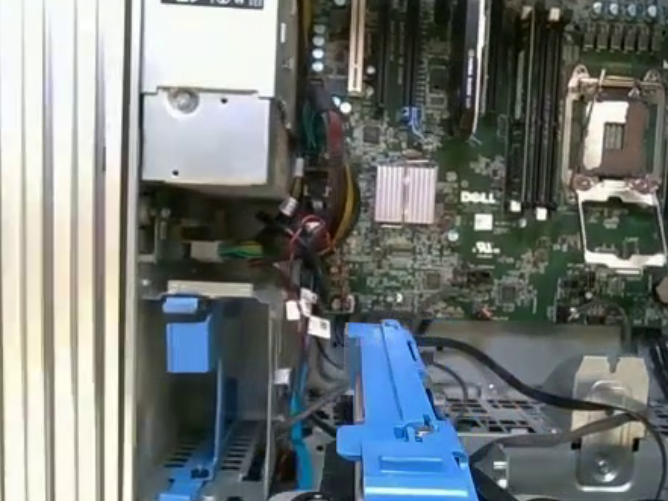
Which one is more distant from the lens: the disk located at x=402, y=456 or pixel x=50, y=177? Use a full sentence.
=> Of the disk located at x=402, y=456 and pixel x=50, y=177, the one with the larger depth is pixel x=50, y=177.
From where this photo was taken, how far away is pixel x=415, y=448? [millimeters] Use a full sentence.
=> In this image, the depth of pixel x=415, y=448 is roughly 134 millimeters.
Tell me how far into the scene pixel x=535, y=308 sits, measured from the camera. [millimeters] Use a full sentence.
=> Measured from the camera, pixel x=535, y=308 is 465 millimeters away.
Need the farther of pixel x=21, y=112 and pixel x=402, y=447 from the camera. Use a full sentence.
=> Between pixel x=21, y=112 and pixel x=402, y=447, the one lying at greater depth is pixel x=21, y=112.
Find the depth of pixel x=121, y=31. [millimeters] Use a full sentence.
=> Along the camera's viewing axis, pixel x=121, y=31 is 306 millimeters out.
